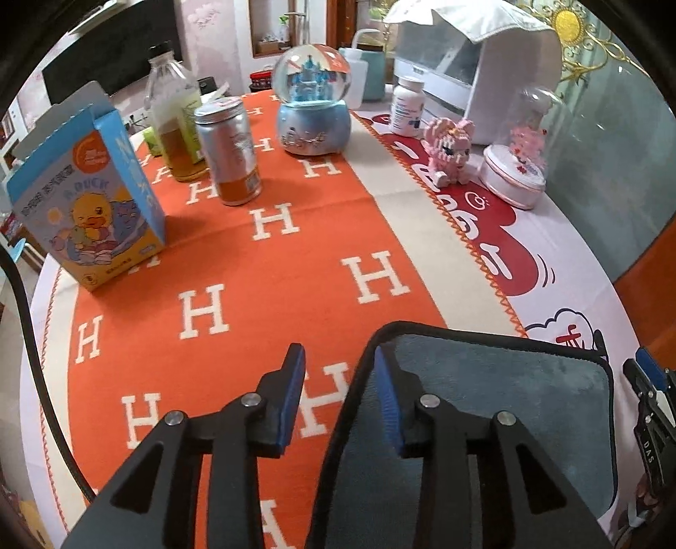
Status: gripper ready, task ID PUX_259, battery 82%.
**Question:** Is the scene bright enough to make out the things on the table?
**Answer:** Yes, the scene is well lit and the things on the table are easy to make out.

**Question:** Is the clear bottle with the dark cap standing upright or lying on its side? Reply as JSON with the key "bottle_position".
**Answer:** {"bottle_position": "upright"}

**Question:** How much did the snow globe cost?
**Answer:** Can't tell from the photo.

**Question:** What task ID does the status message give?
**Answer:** The task ID given is PUX_259.

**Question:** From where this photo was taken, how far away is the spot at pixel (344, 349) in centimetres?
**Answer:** 18.4 centimeters.

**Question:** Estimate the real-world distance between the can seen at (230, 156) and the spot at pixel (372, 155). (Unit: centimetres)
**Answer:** 19.3 centimeters.

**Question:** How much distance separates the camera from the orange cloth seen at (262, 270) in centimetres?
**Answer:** 21.8 centimeters.

